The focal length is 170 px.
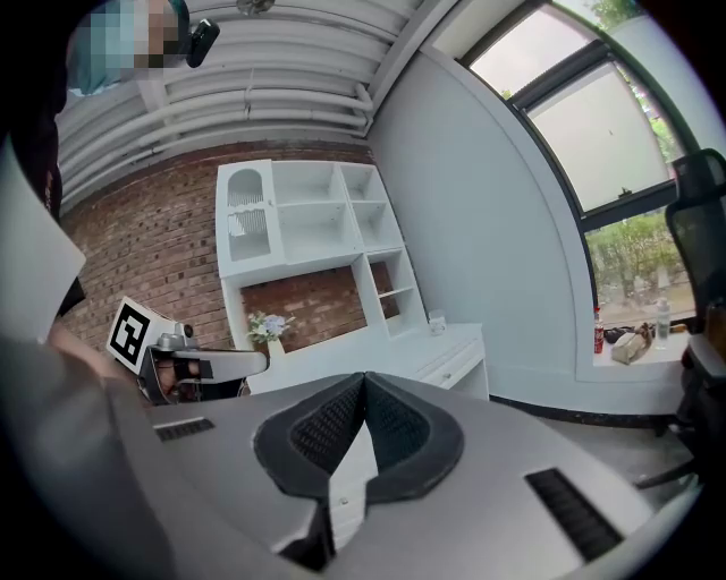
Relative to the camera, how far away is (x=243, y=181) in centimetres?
73.5

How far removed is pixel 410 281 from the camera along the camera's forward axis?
106.1 cm

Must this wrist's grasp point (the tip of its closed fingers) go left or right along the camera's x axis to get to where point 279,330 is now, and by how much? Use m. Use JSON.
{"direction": "left", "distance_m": 0.415}

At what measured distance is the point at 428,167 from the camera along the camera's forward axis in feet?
3.532

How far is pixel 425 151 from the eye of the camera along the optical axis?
104.4cm

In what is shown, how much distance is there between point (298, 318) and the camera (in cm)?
103.2

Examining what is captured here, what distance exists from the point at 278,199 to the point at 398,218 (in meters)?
1.022

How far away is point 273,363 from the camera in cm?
78.8

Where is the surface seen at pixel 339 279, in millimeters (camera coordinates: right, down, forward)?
(-178, -61, 1183)

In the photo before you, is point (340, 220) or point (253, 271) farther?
point (340, 220)

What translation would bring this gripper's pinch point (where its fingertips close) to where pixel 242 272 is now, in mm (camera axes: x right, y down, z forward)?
(-534, -121, 553)

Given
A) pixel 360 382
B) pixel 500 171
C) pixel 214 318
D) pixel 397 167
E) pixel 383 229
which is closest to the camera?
pixel 360 382

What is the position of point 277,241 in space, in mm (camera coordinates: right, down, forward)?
(-414, -217, 742)

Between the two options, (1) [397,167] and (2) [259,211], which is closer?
(2) [259,211]

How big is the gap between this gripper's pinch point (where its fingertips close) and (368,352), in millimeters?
740

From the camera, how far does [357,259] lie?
1025 mm

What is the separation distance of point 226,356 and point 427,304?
4.763ft

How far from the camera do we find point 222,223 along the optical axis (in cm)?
64.9

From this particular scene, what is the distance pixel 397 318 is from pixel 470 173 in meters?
1.076

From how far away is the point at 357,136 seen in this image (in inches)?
61.76

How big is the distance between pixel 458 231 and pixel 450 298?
48.4cm

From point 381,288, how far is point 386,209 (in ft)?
1.899

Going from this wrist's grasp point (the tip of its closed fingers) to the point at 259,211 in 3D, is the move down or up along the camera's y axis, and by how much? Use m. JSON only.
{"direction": "up", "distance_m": 0.436}

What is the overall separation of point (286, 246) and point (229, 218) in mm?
380

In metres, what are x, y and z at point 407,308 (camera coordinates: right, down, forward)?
(0.287, 0.141, 1.138)

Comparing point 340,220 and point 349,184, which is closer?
point 340,220

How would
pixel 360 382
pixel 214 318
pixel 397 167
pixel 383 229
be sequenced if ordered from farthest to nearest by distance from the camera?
pixel 397 167, pixel 383 229, pixel 214 318, pixel 360 382
